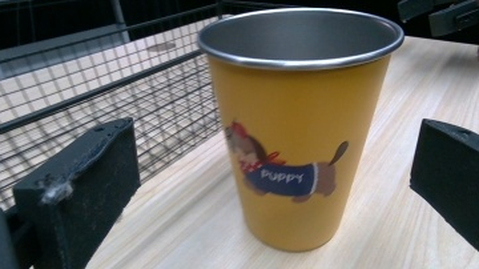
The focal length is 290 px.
Measured along its longest side, the yellow cup at pixel (x=298, y=129) is about 116 millimeters.
The width across the yellow cup at pixel (x=298, y=129) works out to 67 millimeters.
